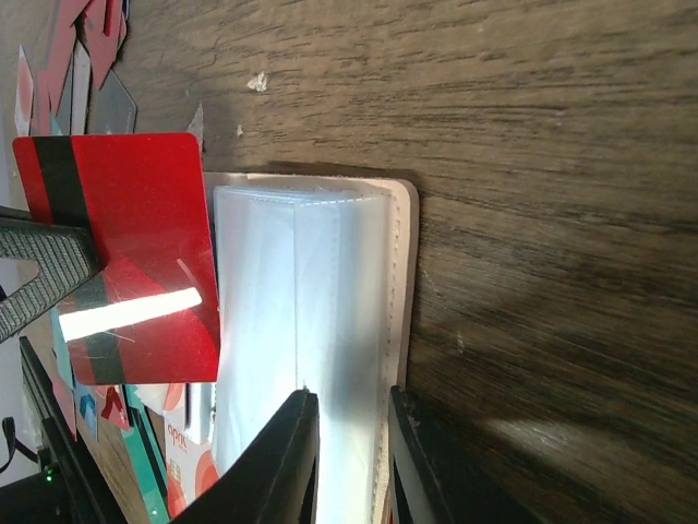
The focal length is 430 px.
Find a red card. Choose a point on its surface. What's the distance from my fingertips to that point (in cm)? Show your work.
Where the fingertips would meet: at (353, 415), depth ≈ 9.5 cm
Red card: at (139, 324), depth ≈ 14.1 cm
Ahead = object depth - fingertip depth = 14.1 - 9.5 = 4.6 cm
Right of the fingertips ≈ -7.1 cm
Down from the fingertips ≈ -1.3 cm
Straight-line distance = √(ahead² + right² + down²) = √(4.6² + (-7.1)² + (-1.3)²) = 8.6 cm
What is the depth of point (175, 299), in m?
0.14
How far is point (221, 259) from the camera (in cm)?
13.5
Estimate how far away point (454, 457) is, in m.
0.06
